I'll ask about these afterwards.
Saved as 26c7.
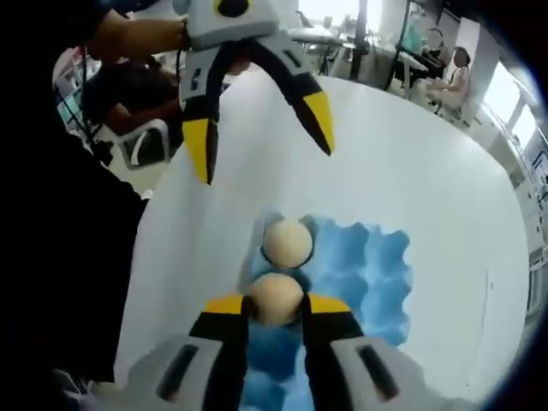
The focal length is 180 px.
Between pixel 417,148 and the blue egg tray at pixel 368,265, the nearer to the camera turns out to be the blue egg tray at pixel 368,265.
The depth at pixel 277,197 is 20 centimetres.
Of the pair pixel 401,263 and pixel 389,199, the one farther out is pixel 389,199.
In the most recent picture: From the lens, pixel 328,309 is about 8 centimetres away.
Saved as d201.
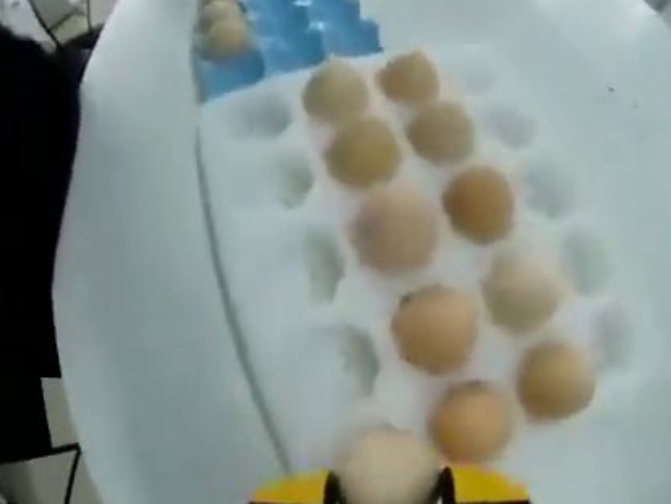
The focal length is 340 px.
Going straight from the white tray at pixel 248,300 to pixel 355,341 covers 6 centimetres.
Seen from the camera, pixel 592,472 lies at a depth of 14 centimetres.
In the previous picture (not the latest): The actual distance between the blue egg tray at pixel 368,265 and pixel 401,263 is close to 4 centimetres.
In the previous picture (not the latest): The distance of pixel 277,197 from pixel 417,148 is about 28 centimetres.
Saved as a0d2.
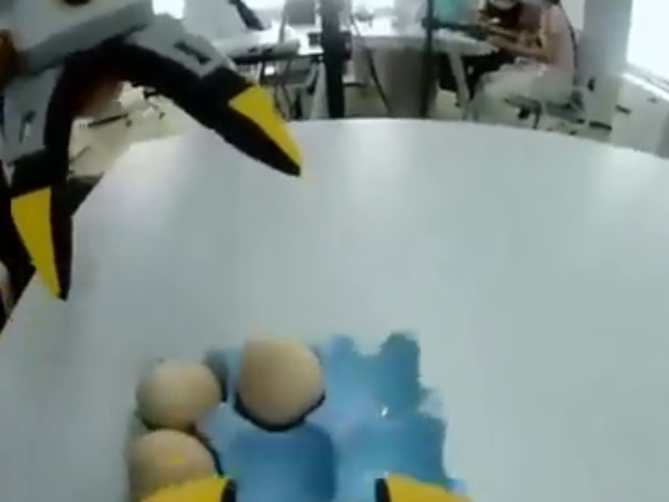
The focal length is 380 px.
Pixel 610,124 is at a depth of 274 centimetres.
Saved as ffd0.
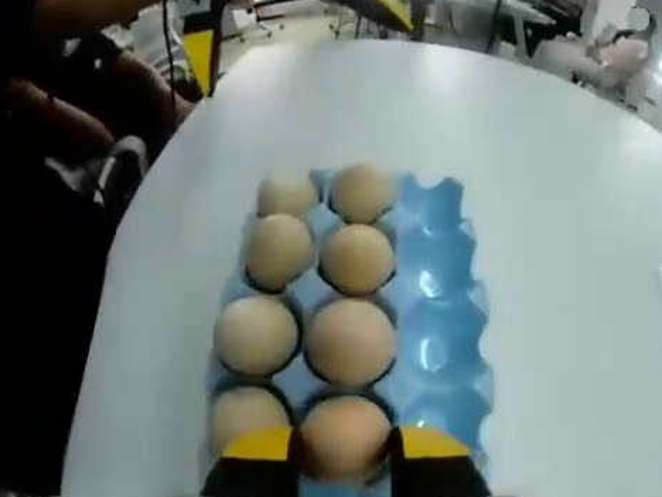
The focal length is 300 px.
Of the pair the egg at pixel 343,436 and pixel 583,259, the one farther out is pixel 583,259.
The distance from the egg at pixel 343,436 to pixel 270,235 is 10 centimetres.
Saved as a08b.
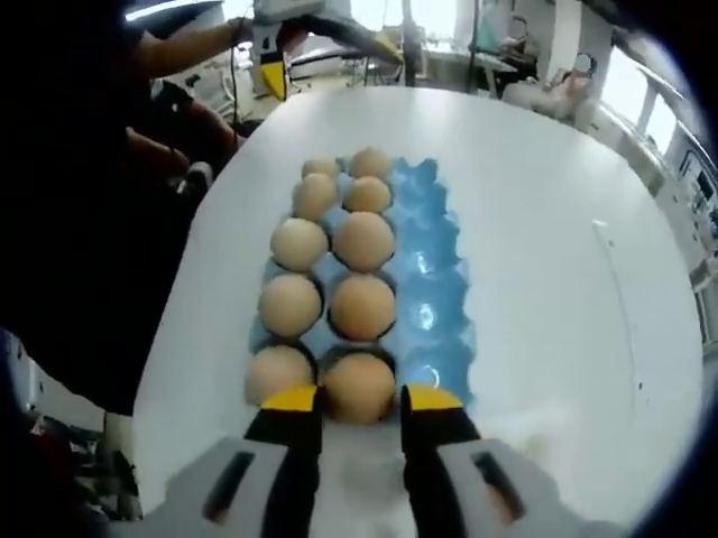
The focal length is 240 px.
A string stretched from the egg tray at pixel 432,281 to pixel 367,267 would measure 5 centimetres.
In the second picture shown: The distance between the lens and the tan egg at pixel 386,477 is 8 centimetres.
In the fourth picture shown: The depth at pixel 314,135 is 28 centimetres.
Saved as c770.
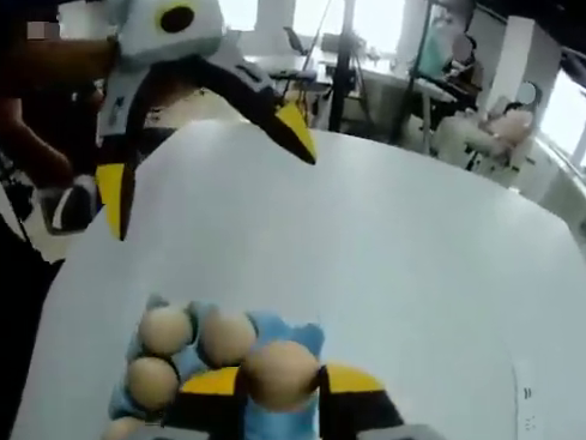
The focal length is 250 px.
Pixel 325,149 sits 45 centimetres from the camera.
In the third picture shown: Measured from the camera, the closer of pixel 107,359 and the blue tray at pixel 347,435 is the blue tray at pixel 347,435.
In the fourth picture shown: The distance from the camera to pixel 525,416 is 13 centimetres.
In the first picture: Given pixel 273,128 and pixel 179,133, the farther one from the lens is pixel 179,133.
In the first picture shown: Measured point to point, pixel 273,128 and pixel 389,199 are 20 centimetres apart.
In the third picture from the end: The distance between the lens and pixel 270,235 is 15 centimetres.
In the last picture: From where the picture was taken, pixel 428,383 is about 17 centimetres away.
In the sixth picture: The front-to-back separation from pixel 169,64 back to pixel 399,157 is 32 centimetres.
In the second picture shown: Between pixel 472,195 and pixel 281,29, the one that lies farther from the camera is pixel 281,29.
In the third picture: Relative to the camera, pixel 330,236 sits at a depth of 31 centimetres.
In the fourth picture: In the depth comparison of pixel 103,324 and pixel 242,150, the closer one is pixel 103,324.
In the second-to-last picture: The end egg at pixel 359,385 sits 11 centimetres from the camera.
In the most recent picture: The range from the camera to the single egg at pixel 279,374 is 9 centimetres.
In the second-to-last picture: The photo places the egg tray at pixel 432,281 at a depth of 16 centimetres.
